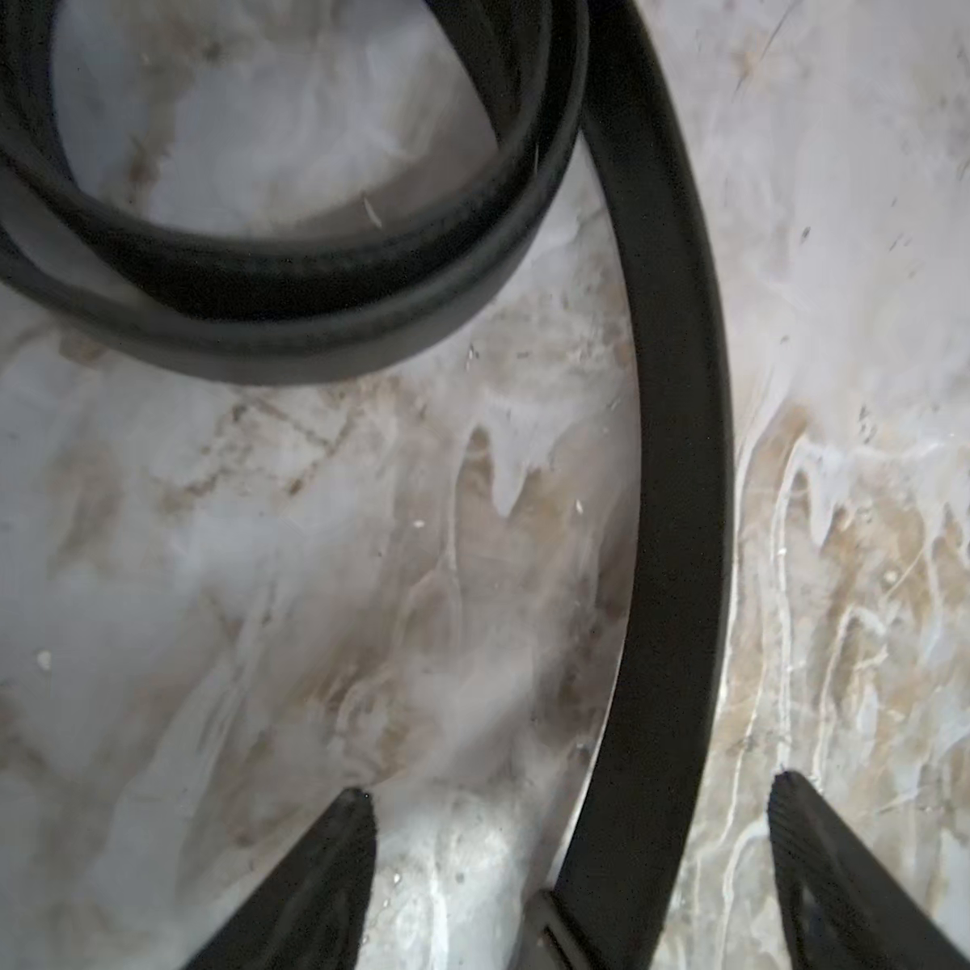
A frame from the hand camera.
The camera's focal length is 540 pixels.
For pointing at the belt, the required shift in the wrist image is up.
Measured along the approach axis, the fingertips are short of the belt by 47 millimeters.
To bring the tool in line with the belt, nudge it left.
